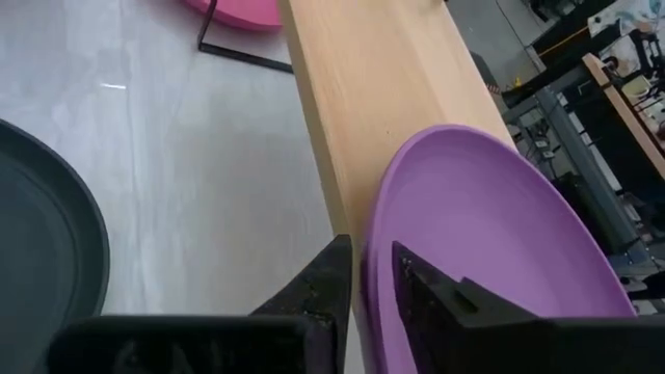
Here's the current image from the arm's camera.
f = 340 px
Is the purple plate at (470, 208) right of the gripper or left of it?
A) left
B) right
B
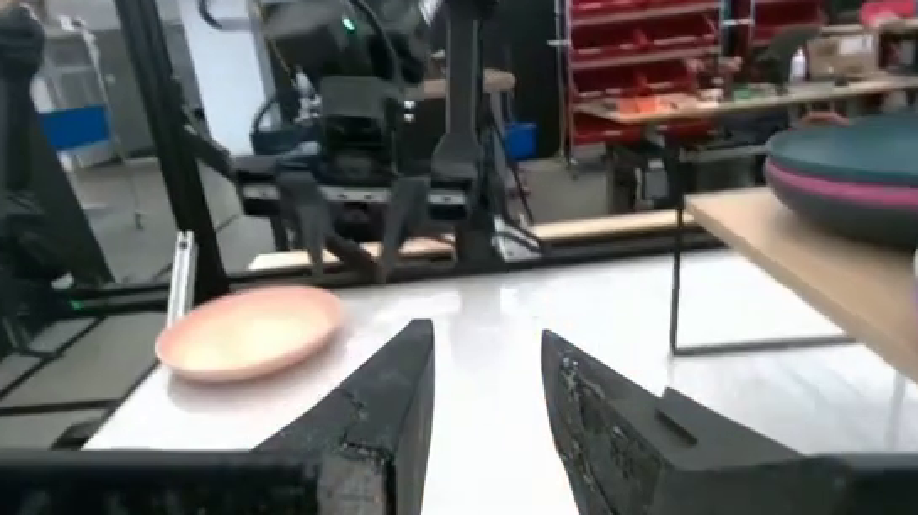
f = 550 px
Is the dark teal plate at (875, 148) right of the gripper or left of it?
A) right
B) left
A
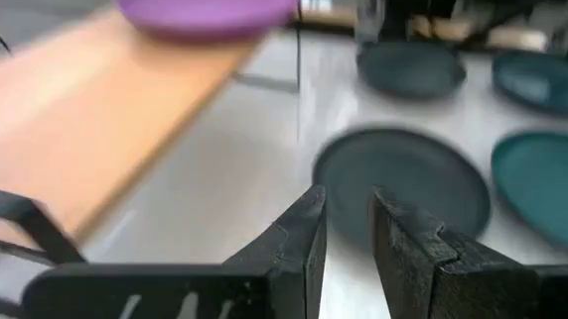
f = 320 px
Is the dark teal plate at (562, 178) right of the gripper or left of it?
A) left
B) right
B
